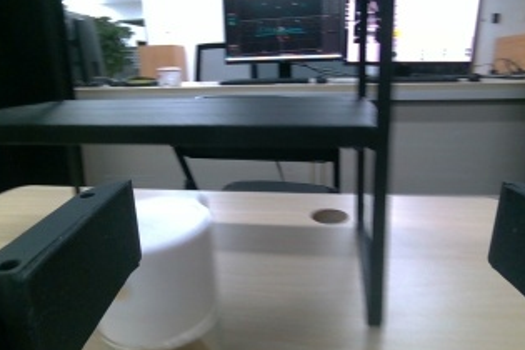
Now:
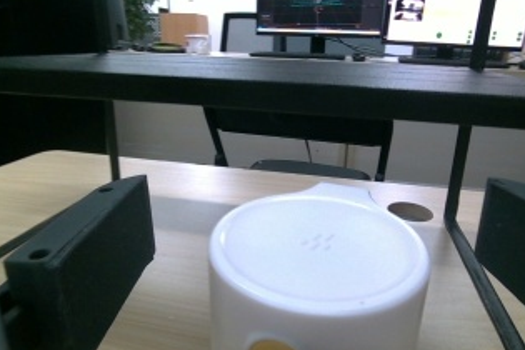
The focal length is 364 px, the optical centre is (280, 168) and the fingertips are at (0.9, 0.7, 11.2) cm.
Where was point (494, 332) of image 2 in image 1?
[360, 301]
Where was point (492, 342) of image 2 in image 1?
[356, 307]
